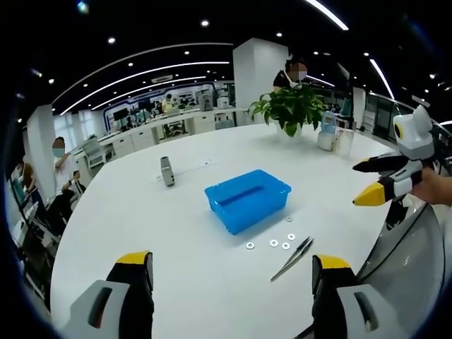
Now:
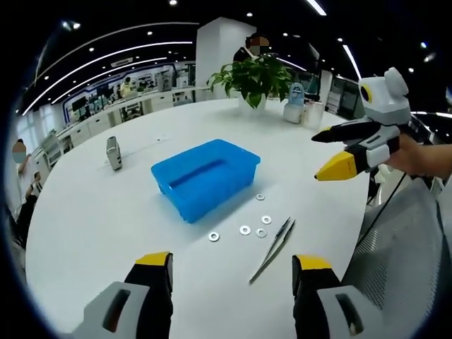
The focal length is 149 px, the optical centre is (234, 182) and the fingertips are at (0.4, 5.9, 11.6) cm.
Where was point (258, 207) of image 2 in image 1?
[287, 226]
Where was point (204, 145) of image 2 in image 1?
[247, 174]
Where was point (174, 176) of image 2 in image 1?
[223, 198]
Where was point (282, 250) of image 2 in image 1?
[300, 260]
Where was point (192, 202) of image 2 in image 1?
[236, 219]
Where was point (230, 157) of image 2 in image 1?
[268, 185]
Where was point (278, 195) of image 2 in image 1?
[303, 218]
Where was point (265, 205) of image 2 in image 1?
[292, 225]
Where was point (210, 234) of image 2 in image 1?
[247, 244]
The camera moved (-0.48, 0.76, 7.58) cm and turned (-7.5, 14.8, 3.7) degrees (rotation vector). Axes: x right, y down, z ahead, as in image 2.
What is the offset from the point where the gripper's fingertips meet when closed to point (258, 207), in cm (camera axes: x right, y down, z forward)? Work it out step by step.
Match in image 1: (287, 226)
Lens distortion: too large to triangulate
Depth ≈ 24.9 cm
Right of the camera ≈ 4.1 cm
Down from the camera ≈ 4.3 cm
From the fingertips = (right, down, depth) − fingertips = (4.1, 4.3, 24.9) − (0.4, 5.9, 11.6) = (3.7, -1.6, 13.3) cm
If I closed now, would that point be between the fingertips? no
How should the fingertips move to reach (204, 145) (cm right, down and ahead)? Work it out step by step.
Match in image 1: (247, 174)
Lens distortion: small
Corrected for the turn = (247, 174) rotated by (7.5, -14.8, -3.7) degrees = (207, 154)
Disparity in y = 154 − 145 = 9 px, too small to triangulate
Depth ≈ 30.2 cm
Right of the camera ≈ -6.3 cm
Down from the camera ≈ -7.7 cm
From the fingertips = (right, down, depth) − fingertips = (-6.3, -7.7, 30.2) − (0.4, 5.9, 11.6) = (-6.7, -13.6, 18.6) cm
If I closed now, would that point be between the fingertips? no
